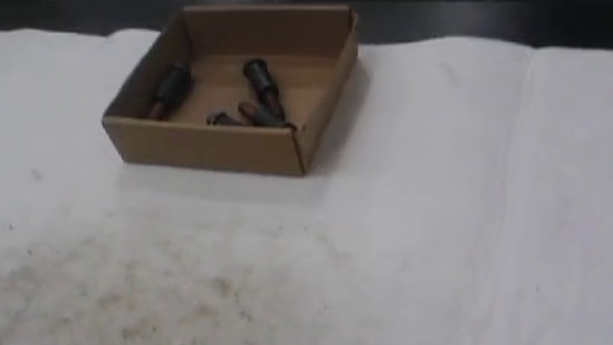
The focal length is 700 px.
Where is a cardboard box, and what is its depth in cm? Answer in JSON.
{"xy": [305, 42], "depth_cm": 58.6}
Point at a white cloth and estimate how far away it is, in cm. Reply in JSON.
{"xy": [509, 273], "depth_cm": 41.3}
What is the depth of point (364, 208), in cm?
46.8
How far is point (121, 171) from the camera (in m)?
0.538
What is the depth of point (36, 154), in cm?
57.2
